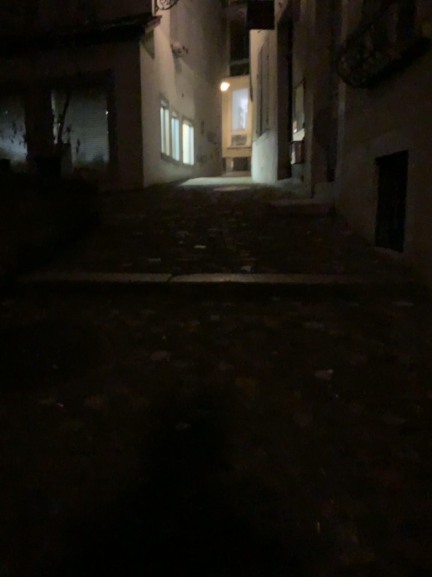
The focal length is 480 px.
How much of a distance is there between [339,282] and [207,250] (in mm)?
1206

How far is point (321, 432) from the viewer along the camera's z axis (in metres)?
1.91

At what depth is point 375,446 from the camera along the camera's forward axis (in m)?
1.83

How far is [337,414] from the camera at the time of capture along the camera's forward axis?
2.01 metres

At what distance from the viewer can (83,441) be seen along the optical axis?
6.05ft

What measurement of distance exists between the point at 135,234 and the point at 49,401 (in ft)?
8.64

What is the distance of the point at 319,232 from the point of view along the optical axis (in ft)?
15.1

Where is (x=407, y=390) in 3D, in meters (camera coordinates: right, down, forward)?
(0.86, 0.48, 2.15)

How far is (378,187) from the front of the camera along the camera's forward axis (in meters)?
4.14

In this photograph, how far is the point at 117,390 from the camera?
216 cm

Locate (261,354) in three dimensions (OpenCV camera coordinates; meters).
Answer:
(0.23, 0.37, 2.47)

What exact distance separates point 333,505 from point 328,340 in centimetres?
112

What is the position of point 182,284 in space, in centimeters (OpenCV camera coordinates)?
(-22, 1, 327)

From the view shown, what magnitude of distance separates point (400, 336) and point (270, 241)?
187 centimetres

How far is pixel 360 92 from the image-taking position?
441cm

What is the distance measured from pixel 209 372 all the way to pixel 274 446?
1.86 ft

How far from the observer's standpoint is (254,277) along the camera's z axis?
11.1 ft
